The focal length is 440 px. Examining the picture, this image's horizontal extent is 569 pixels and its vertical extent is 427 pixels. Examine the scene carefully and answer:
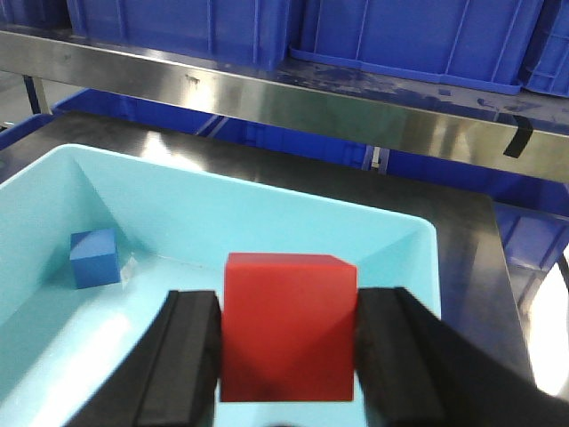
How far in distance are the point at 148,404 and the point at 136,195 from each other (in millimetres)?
340

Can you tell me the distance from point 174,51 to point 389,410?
636mm

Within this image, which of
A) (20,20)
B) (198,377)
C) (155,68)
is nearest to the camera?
(198,377)

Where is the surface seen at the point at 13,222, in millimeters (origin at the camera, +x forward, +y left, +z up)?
(335, 205, -18)

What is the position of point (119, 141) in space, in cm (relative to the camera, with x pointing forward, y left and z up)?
(59.5, 22.2, 7.7)

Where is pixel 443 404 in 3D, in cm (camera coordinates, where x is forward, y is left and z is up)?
(6.9, -2.5, -3.2)

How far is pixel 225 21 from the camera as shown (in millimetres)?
594

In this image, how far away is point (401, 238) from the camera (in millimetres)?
350

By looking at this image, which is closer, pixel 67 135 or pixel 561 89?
pixel 67 135

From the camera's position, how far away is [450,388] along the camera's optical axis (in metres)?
0.07

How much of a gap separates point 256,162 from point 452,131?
0.25 meters

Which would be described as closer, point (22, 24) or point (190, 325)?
point (190, 325)

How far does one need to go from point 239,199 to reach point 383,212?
0.386 ft

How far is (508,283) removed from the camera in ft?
1.44

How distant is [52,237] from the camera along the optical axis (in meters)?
0.38

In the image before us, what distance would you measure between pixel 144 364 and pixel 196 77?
530 millimetres

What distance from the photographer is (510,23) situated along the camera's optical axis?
0.61m

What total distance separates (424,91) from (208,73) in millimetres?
296

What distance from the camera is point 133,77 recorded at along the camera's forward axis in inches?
23.24

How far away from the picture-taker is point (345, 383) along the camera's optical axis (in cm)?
11.1

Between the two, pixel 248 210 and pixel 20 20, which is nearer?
pixel 248 210

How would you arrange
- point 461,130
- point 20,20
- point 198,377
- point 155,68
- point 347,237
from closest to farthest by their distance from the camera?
1. point 198,377
2. point 347,237
3. point 461,130
4. point 155,68
5. point 20,20

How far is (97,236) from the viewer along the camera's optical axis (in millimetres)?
382
